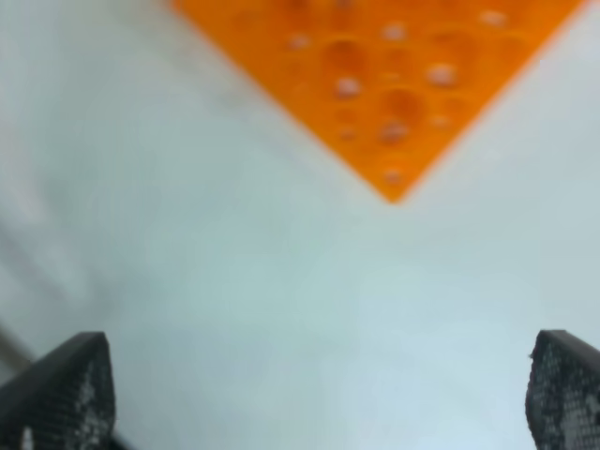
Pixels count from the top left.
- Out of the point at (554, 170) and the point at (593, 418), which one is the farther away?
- the point at (554, 170)
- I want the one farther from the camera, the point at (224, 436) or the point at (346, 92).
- the point at (224, 436)
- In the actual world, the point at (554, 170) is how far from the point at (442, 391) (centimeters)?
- 14.1 centimetres
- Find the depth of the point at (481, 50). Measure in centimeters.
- 27.2 centimetres
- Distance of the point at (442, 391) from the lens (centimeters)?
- 33.0 centimetres
